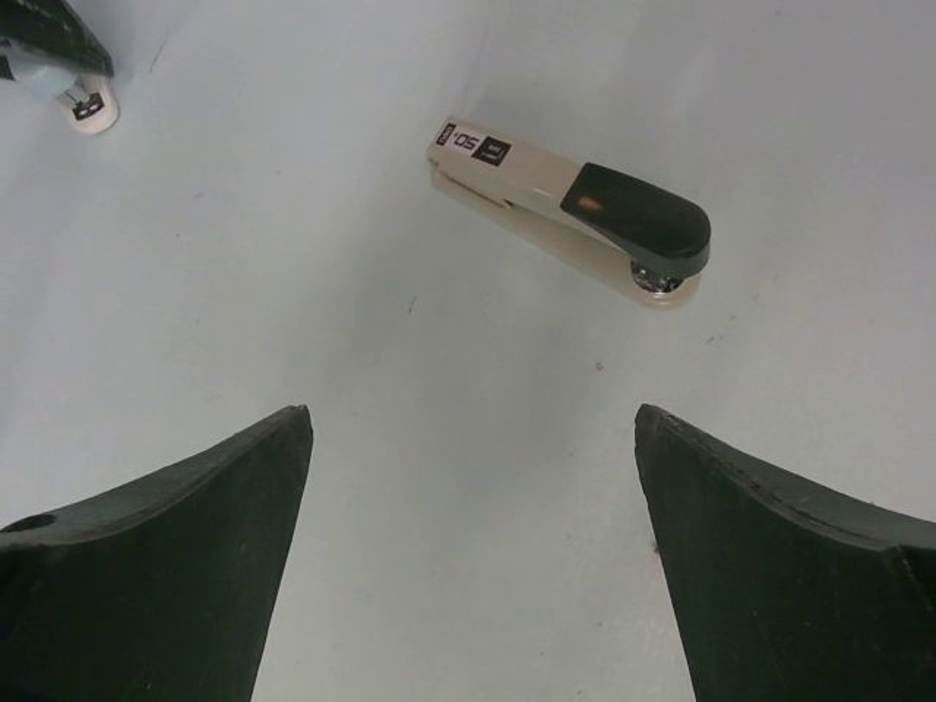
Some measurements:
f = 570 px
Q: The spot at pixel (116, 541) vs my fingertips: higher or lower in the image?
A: Lower.
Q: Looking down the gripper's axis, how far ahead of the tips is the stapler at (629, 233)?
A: 10.9 centimeters.
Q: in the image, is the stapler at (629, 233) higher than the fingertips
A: Yes.
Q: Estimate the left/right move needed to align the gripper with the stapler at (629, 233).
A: 7.1 centimeters right.
